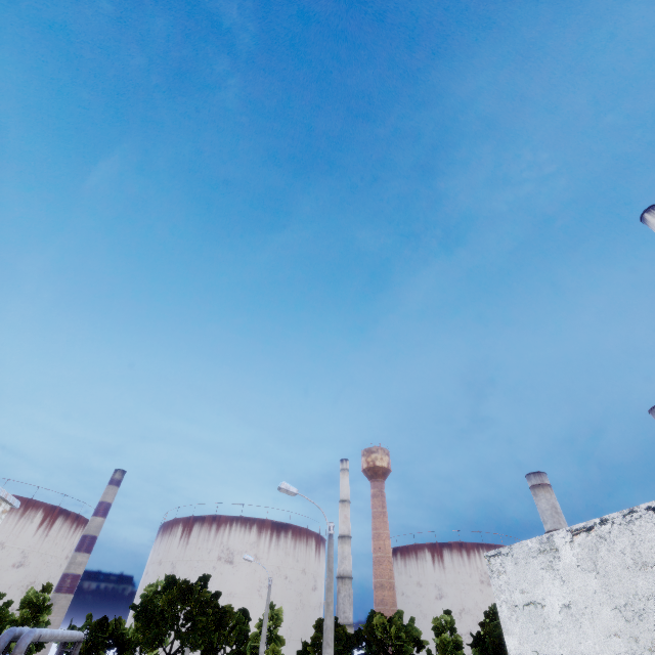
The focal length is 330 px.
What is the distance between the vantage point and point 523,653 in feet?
33.2

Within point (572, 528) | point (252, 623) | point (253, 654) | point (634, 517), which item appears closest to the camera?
point (634, 517)

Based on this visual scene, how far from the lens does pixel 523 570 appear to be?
422 inches

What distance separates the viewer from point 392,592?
2581 inches

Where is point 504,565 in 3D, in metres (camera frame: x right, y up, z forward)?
(6.20, -8.36, 11.50)

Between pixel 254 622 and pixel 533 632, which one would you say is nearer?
pixel 533 632

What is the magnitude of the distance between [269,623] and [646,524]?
42251 millimetres

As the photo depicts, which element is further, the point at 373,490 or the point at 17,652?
the point at 373,490

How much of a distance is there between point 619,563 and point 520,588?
3.77 m

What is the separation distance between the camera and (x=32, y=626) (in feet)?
102

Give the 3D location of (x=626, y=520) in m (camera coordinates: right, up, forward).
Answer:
(7.53, -4.86, 8.24)

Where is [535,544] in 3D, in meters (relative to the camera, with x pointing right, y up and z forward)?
(6.68, -6.97, 10.50)

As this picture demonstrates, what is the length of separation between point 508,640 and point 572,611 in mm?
3089

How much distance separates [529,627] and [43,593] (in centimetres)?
4401

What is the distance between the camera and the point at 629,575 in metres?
7.94

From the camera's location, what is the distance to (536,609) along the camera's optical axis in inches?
394

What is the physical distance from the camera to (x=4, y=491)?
2002cm

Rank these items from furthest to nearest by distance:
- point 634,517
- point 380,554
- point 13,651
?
point 380,554 → point 13,651 → point 634,517

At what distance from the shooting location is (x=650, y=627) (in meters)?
7.37

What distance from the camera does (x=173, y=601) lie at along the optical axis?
33.8 metres

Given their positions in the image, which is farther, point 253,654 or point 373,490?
point 373,490

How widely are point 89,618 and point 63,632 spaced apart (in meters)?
13.9

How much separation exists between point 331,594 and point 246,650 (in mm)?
35637
